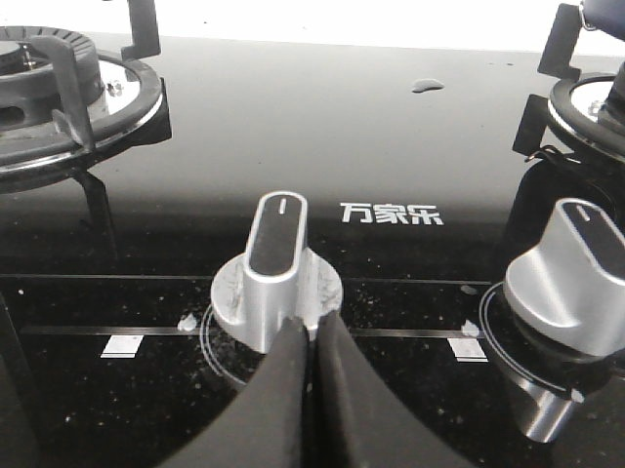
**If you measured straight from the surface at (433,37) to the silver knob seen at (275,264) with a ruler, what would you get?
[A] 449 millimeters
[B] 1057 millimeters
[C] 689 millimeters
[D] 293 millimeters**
A

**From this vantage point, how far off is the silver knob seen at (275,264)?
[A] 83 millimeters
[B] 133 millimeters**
B

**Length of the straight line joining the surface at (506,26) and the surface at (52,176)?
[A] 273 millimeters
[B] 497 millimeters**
B

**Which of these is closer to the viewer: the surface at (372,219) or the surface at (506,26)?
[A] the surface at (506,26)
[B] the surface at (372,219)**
B

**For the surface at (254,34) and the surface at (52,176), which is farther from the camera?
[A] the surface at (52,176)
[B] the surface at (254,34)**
B

